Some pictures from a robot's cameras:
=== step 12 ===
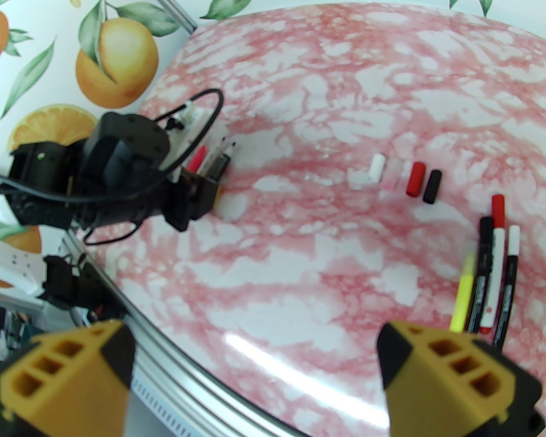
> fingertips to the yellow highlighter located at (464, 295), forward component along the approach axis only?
84 millimeters.
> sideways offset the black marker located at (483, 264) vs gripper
Right: 220 millimeters.
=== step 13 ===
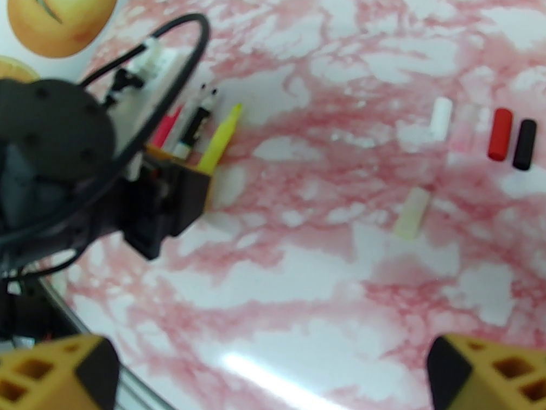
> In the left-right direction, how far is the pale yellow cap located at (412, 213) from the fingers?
Right: 97 millimeters.
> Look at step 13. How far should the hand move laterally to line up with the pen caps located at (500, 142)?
Right: 159 millimeters.
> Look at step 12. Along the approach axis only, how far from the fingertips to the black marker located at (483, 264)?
95 millimeters.
